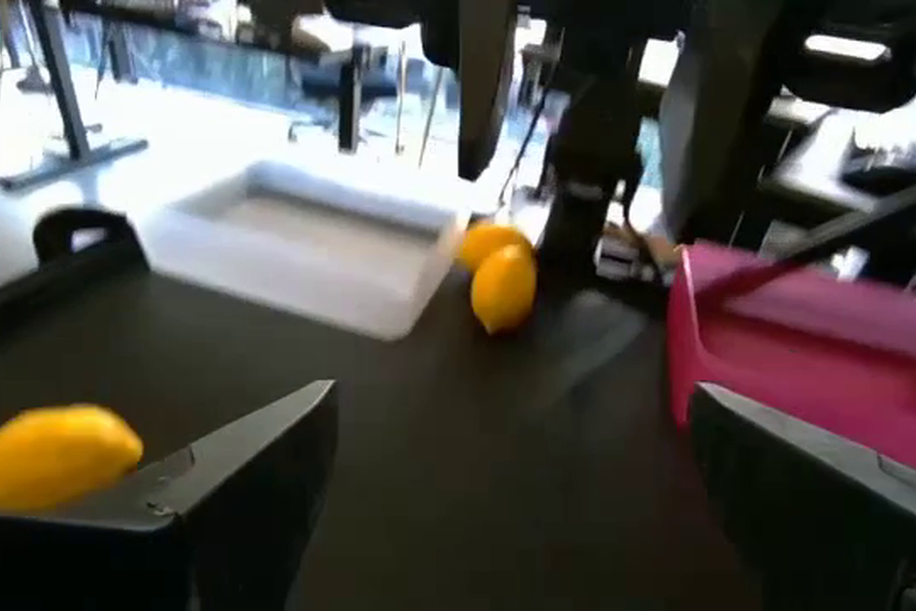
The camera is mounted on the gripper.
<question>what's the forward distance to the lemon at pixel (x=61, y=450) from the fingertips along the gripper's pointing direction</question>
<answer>12 cm</answer>
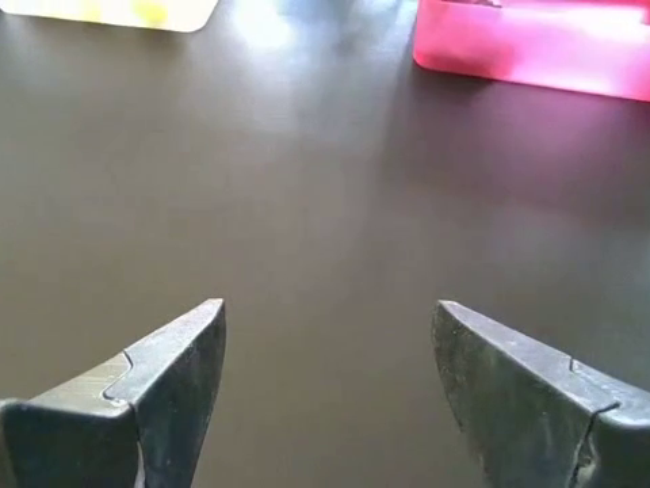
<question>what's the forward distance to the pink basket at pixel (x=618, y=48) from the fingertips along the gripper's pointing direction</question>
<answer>28 cm</answer>
